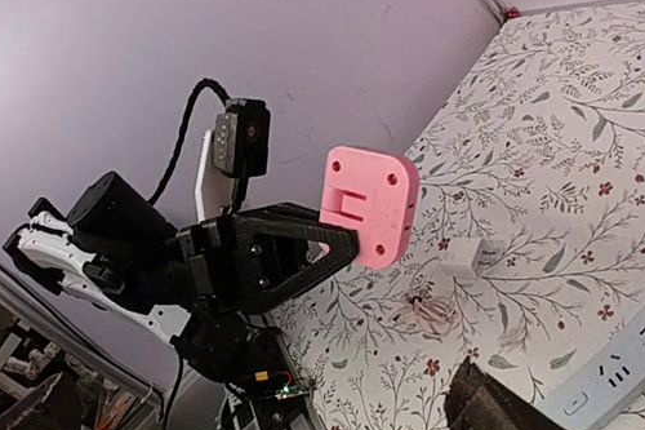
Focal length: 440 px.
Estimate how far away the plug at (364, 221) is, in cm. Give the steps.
True size: about 6.5 cm
Opposite edges: (358, 264), (376, 153)
Apparent size = sqrt((376 - 358)^2 + (264 - 153)^2) = 112 px
Depth = focal length * true size / apparent size = 440 * 6.5 / 112 = 25.5 cm
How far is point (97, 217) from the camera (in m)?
0.304
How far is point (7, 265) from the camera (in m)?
0.683
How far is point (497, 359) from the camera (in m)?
0.333
